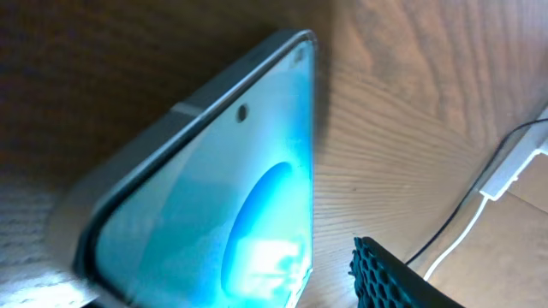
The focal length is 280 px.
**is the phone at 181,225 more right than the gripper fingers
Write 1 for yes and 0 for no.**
0

